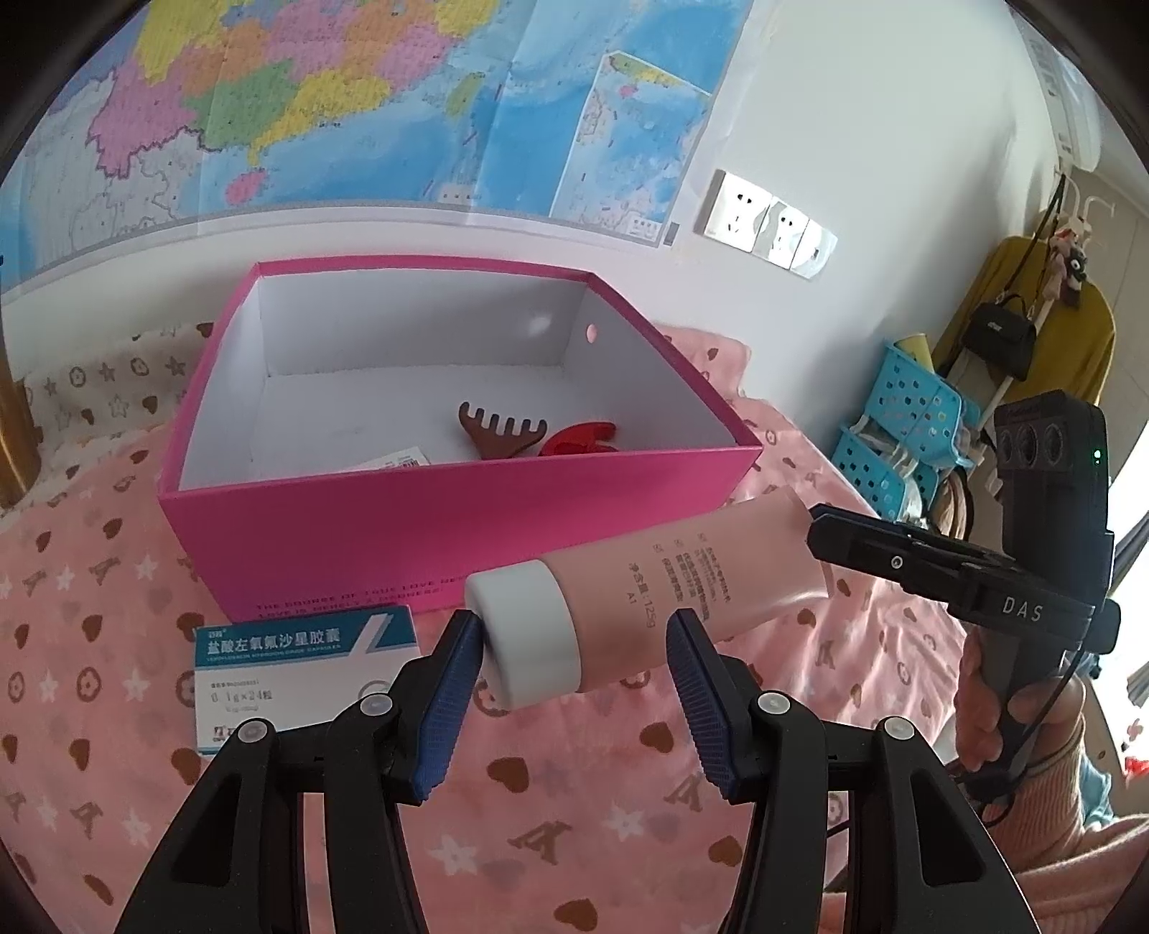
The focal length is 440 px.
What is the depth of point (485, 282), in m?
0.33
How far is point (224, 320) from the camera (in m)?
0.18
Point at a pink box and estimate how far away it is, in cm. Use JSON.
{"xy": [358, 532], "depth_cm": 15.6}
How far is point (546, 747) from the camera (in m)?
0.19
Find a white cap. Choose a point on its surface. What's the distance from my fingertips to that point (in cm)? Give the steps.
Where the fingertips would meet: pixel (576, 620), depth ≈ 13.1 cm
White cap: pixel (527, 635), depth ≈ 11.1 cm
Forward = object depth - fingertip depth = 11.1 - 13.1 = -2.0 cm
Right of the fingertips ≈ -1.3 cm
Down from the fingertips ≈ -0.1 cm
Straight-line distance = √(forward² + right² + down²) = √((-2.0)² + (-1.3)² + (-0.1)²) = 2.4 cm
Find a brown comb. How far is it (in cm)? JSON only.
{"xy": [499, 445], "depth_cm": 30.8}
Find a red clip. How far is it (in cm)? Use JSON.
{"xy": [582, 438], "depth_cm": 33.4}
